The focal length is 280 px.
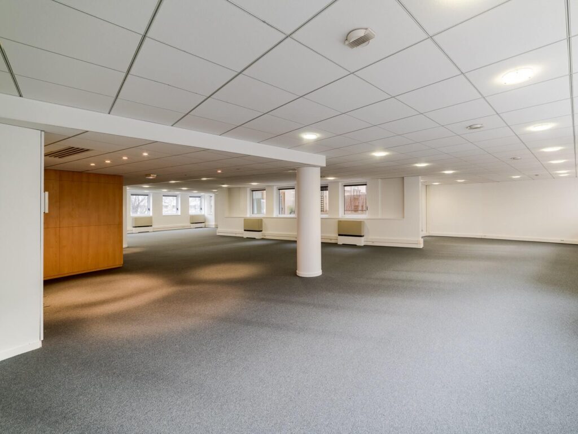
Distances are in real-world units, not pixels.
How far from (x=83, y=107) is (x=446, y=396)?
14.3ft

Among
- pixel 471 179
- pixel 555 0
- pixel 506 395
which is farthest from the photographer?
pixel 471 179

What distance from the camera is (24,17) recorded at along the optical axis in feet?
5.22

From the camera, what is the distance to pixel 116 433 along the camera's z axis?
74.6 inches

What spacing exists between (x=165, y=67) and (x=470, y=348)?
3.91m

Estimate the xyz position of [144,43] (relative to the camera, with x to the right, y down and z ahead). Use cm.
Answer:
(-96, -115, 188)

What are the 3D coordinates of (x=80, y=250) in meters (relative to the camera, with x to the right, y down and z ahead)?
(-4.88, 0.77, 6.61)

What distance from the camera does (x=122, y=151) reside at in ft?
14.5

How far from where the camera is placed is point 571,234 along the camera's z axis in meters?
10.9

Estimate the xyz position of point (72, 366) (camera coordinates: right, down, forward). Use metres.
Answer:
(-2.08, 1.43, 2.71)

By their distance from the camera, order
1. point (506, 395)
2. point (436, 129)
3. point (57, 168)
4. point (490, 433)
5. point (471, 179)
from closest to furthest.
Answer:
point (490, 433)
point (506, 395)
point (436, 129)
point (57, 168)
point (471, 179)

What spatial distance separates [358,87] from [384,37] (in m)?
0.77

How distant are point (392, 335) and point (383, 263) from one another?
4404 millimetres

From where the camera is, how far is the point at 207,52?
6.51ft

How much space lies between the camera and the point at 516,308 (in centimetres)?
411

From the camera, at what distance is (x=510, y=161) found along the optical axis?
689 cm

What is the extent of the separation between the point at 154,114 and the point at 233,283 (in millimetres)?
3454

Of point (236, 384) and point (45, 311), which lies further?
point (45, 311)

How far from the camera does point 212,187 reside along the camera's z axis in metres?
13.5

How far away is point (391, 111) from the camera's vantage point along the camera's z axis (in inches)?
128

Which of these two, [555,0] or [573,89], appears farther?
[573,89]

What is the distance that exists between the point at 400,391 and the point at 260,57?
2.82m

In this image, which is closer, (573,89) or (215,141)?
(573,89)
